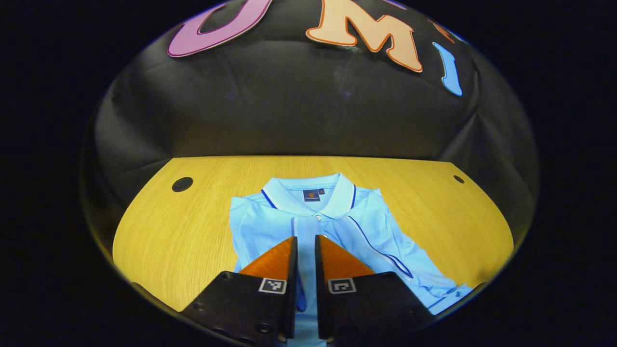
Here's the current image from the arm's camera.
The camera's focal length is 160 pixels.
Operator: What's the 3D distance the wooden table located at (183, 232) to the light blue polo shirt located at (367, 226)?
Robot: about 27.1 cm
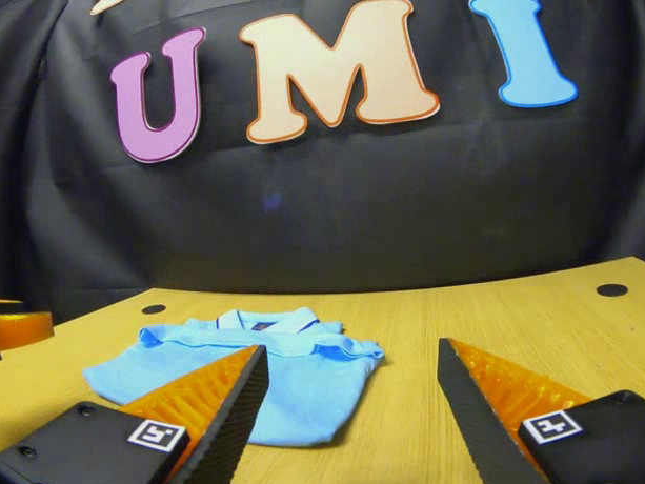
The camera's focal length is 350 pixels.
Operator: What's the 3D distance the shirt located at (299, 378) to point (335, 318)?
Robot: about 18.7 cm
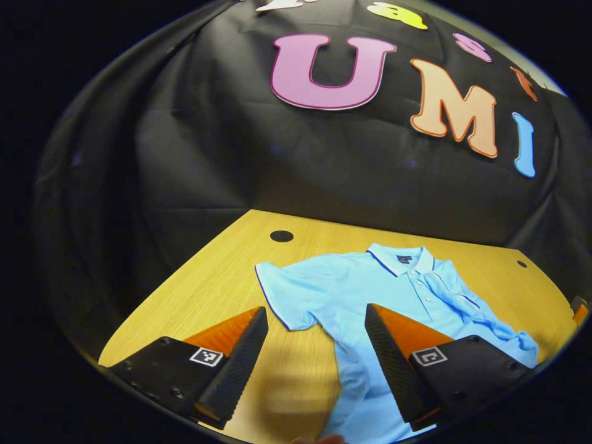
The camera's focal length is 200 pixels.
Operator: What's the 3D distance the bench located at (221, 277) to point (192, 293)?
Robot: about 5.6 cm
